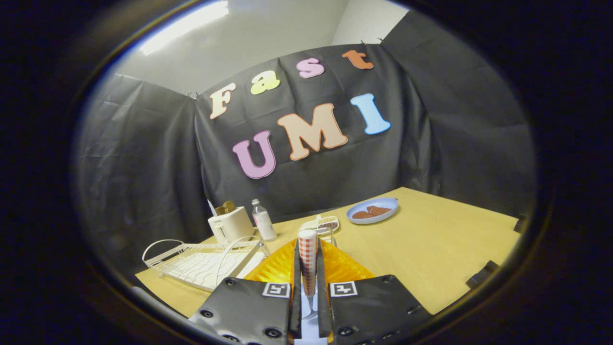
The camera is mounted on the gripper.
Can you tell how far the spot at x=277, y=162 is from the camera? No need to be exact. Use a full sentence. The camera is separated from the spot at x=277, y=162 by 963 millimeters.
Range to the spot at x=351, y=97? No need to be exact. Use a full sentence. Looking through the camera, the spot at x=351, y=97 is about 848 millimeters away.
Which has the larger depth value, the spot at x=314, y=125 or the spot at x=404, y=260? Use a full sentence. As for the spot at x=314, y=125 and the spot at x=404, y=260, the farther away is the spot at x=314, y=125.
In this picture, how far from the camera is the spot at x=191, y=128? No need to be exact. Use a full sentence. The range from the camera to the spot at x=191, y=128 is 934 millimeters.
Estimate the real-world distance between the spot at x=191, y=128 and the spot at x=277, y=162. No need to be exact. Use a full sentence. Going straight from the spot at x=191, y=128 to the spot at x=277, y=162 covers 834 millimeters.
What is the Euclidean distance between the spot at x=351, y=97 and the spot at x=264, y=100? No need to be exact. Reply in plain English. Straight-line distance, the spot at x=351, y=97 to the spot at x=264, y=100: 592 millimeters.
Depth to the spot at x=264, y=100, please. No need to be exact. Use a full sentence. The distance between the lens and the spot at x=264, y=100 is 935 millimeters.
